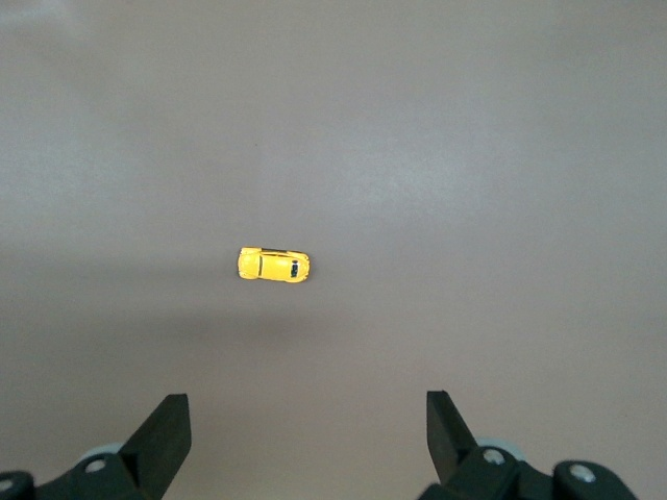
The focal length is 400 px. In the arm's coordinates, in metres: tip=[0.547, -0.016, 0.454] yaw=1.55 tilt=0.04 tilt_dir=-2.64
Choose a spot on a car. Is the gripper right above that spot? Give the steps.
Car: pixel (272, 265)
Going straight down, the gripper lands at: (332, 266)
Error right in the image ~ -0.086 m
Error up in the image ~ 0.007 m
Image right, in the arm's axes = (cos(yaw), sin(yaw)) = (cos(1.55), sin(1.55)) = (0.021, 1.000)
Image up, in the arm's axes = (-sin(yaw), cos(yaw)) = (-1.000, 0.021)
Move = error right * image right + error up * image up = -0.086 * (0.021, 1.000) + 0.007 * (-1.000, 0.021) = (-0.009, -0.086) m
Target = tip + move = (0.547, -0.016) + (-0.009, -0.086) = (0.538, -0.102) m
Length of the move = sqrt((-0.009)**2 + (-0.086)**2) = 0.086 m
Lined up (within 0.02 m)? 0.086 >= 0.02, so no
